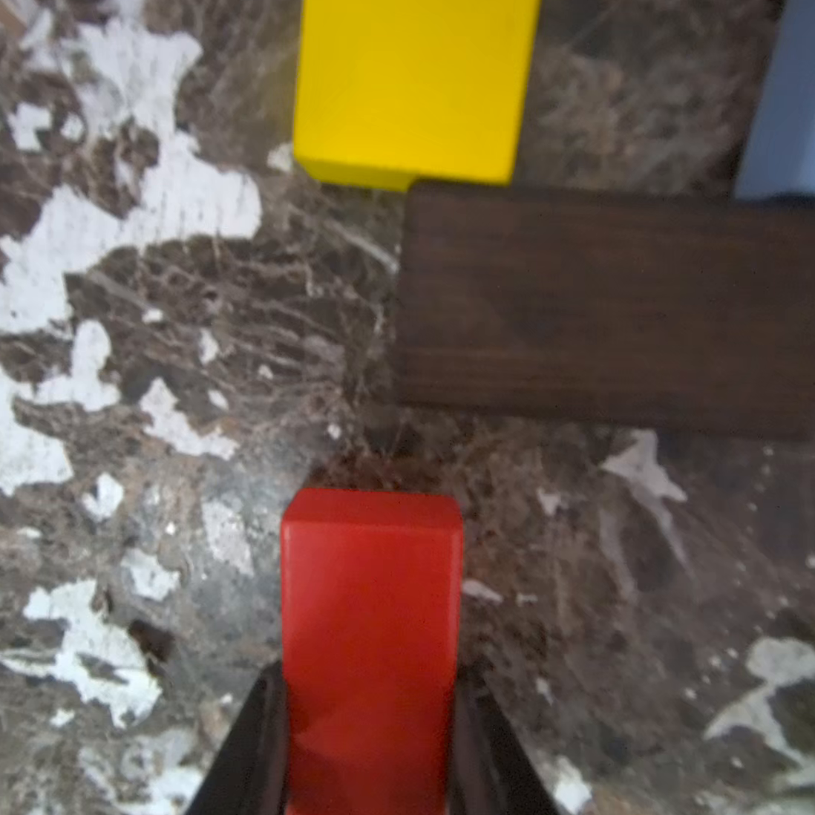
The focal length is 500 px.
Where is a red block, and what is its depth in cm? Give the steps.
Location: (368, 548)
Opposite edges: (284, 666), (455, 675)
Size in the image = √((455 - 284)² + (675 - 666)²) = 171 px
Real size ≈ 2.9 cm
Depth = focal length × real size / size in the image = 500 × 2.9 / 171 = 8.5 cm
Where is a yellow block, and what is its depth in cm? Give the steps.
Location: (418, 37)
Opposite edges: (298, 64), (525, 81)
Size in the image = √((525 - 298)² + (81 - 64)²) = 228 px
Real size ≈ 3.0 cm
Depth = focal length × real size / size in the image = 500 × 3.0 / 228 = 6.6 cm
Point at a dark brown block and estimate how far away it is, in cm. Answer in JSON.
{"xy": [586, 306], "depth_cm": 6.9}
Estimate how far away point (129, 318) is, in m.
0.092
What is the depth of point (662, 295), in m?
0.067
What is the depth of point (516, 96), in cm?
6.4
